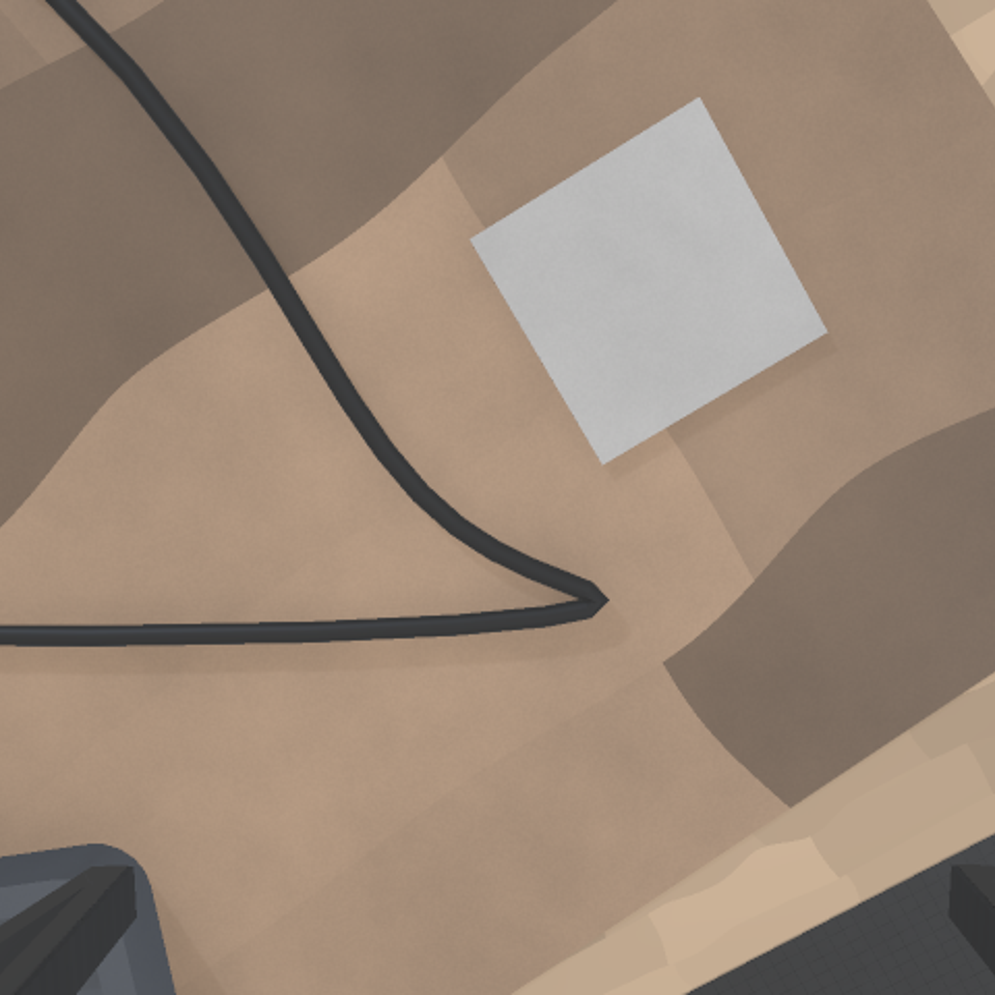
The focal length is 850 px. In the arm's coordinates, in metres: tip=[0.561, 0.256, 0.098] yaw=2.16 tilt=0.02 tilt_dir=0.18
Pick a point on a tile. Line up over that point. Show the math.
Tile: at (649, 282)
Going straight down, the gripper lands at: (545, 673)
Error right in the picture: about 0.023 m
Error up in the picture: about 0.088 m
Picture right, in the arm's axes = (cos(yaw), sin(yaw)) = (cos(2.16), sin(2.16)) = (-0.556, 0.831)
Picture up, in the arm's axes = (-sin(yaw), cos(yaw)) = (-0.831, -0.556)
Move = error right * picture right + error up * picture up = 0.023 * (-0.556, 0.831) + 0.088 * (-0.831, -0.556) = (-0.086, -0.030) m
Target = tip + move = (0.561, 0.256) + (-0.086, -0.030) = (0.475, 0.226) m
Length of the move = sqrt((-0.086)^2 + (-0.030)^2) = 0.091 m
Lined up before moving (within 0.02 m)? 0.091 >= 0.02, so no
